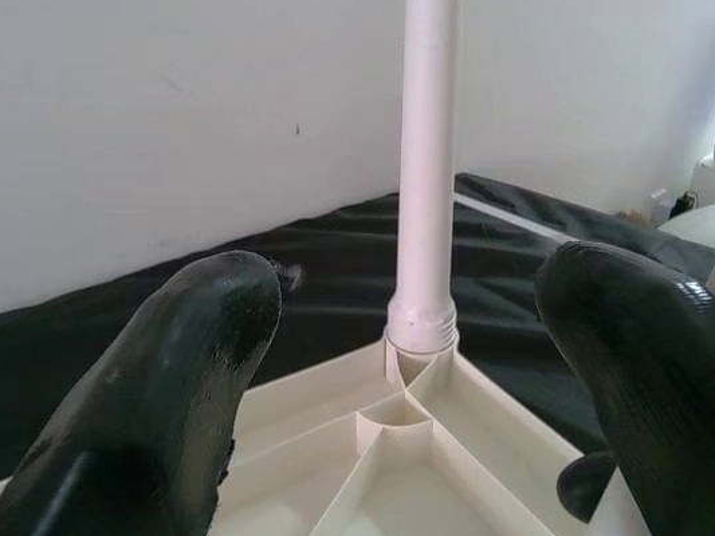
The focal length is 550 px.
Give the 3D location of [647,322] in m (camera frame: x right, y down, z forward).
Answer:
(0.039, 0.007, 0.071)

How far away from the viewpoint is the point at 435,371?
1.252ft

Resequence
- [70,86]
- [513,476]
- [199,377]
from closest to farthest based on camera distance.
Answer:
1. [199,377]
2. [513,476]
3. [70,86]

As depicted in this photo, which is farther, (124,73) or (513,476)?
(124,73)

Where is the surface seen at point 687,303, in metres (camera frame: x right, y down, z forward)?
(0.043, 0.005, 0.070)

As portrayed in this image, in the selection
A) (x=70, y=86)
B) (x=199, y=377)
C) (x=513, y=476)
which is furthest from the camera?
(x=70, y=86)

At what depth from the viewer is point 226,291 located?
0.259ft

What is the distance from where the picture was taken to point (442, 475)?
12.75 inches

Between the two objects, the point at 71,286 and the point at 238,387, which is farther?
the point at 71,286

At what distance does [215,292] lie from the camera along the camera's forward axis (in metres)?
0.08

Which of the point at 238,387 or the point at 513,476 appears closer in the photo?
the point at 238,387

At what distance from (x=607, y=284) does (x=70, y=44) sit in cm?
52.3

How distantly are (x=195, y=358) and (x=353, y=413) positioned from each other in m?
0.29

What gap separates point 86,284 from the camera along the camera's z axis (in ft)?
1.78

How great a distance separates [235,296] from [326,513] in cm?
24.7

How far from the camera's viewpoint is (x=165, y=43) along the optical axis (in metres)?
0.52

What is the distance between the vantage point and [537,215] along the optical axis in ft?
2.48

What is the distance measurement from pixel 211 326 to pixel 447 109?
276 mm

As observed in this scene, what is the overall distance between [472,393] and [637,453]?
0.31m

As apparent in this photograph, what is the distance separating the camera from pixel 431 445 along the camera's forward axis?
1.112 ft

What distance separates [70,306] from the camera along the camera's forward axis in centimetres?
52.2

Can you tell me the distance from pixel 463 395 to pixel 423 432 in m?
0.05

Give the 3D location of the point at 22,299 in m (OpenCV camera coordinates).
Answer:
(-0.313, 0.029, 0.509)
